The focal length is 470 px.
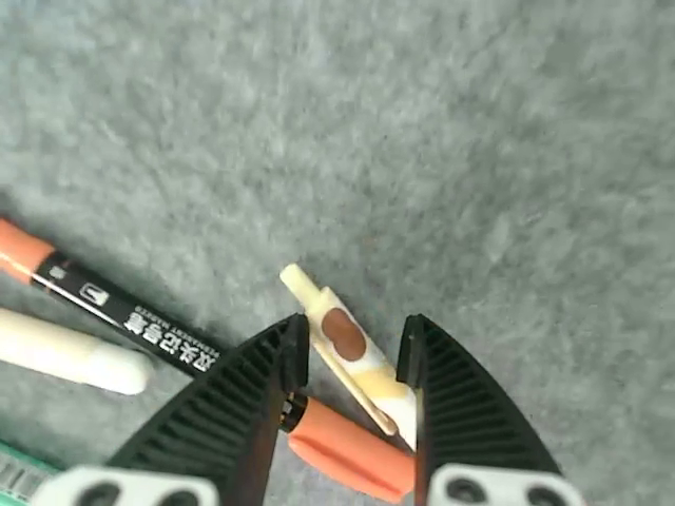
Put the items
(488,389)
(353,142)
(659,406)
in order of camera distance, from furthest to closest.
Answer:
(659,406) → (353,142) → (488,389)

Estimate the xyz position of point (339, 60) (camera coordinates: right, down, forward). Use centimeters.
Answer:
(-0.2, -4.5, 11.1)

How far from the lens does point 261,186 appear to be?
11.9 centimetres

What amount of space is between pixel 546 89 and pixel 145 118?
96 mm

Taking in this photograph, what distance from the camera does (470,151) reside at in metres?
0.118

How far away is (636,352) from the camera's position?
0.448 feet

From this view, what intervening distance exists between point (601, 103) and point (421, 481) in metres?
0.095

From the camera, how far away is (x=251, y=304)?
130 mm

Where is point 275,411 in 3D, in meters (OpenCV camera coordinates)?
(-0.016, 0.035, 0.105)

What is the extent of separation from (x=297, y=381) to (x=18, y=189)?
84 millimetres

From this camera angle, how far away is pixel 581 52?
11.1 centimetres

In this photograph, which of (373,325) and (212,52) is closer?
(212,52)

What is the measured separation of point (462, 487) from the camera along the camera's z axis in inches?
2.92

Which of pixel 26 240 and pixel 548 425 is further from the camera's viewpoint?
pixel 548 425

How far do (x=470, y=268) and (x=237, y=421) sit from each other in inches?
2.80

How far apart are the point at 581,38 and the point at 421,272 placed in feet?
0.219

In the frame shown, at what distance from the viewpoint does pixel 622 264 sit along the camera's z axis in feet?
0.419

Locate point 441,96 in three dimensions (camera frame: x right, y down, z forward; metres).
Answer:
(0.022, -0.037, 0.113)

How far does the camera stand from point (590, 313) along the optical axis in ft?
0.434

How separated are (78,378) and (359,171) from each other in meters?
0.091

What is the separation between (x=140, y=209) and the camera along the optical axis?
0.121 metres

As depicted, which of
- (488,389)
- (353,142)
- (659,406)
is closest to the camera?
(488,389)

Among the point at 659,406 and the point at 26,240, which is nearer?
the point at 26,240
